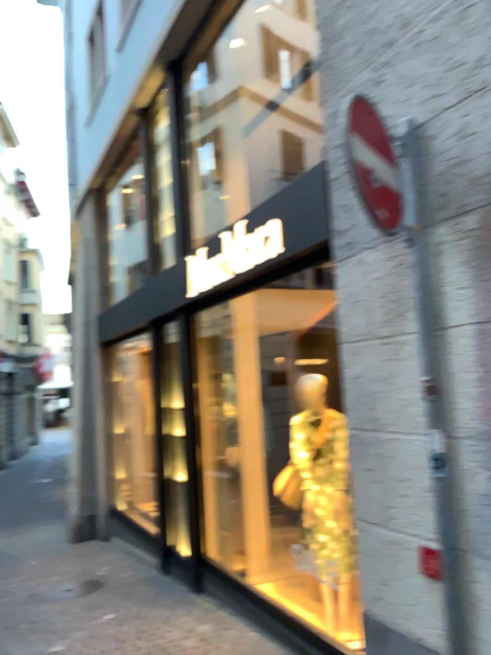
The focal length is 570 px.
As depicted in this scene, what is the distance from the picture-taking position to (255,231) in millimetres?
3760

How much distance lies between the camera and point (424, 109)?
2361 millimetres

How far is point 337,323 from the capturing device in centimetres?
295

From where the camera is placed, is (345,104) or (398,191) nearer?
(398,191)

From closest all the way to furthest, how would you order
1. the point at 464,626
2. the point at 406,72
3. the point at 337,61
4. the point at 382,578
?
the point at 464,626 → the point at 406,72 → the point at 382,578 → the point at 337,61

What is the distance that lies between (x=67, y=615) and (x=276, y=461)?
2094mm

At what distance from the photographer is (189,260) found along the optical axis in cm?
487

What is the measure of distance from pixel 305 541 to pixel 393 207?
286 cm

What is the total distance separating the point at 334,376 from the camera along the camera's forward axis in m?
4.27

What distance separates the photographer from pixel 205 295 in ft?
14.9

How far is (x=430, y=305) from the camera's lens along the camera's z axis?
7.70ft

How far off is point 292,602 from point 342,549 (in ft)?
5.05

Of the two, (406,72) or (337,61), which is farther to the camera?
(337,61)

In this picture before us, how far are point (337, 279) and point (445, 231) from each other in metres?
0.76

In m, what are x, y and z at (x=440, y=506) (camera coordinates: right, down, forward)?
(0.78, 0.72, 2.30)

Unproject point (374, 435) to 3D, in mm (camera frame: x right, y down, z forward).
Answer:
(610, 510, 2705)

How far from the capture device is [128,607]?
15.3 feet

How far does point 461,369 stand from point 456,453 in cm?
33

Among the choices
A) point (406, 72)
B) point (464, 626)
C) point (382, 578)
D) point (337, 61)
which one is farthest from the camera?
point (337, 61)

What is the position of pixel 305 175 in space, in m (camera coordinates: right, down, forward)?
(0.34, -0.85, 3.17)

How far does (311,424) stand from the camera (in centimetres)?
445

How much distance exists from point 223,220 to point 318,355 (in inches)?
54.6
